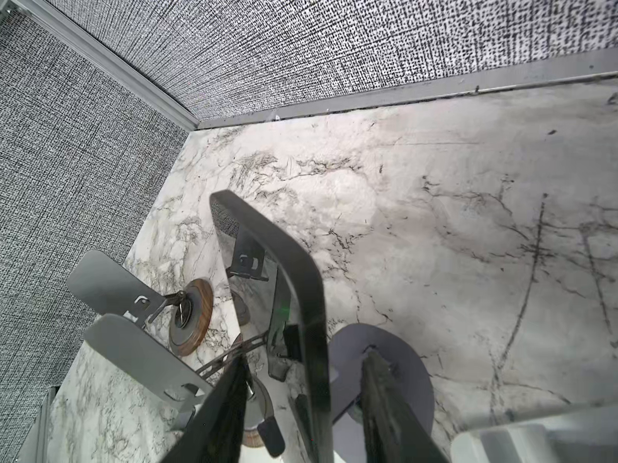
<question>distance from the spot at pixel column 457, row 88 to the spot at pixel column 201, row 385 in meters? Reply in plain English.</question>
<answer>That's roughly 0.312 meters.</answer>
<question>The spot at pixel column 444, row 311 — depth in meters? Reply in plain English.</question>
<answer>0.174 meters, roughly.</answer>
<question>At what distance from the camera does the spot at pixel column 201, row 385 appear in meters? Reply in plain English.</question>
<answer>It's 0.177 meters away.</answer>
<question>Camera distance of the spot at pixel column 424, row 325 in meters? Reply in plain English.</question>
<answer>Approximately 0.178 meters.</answer>
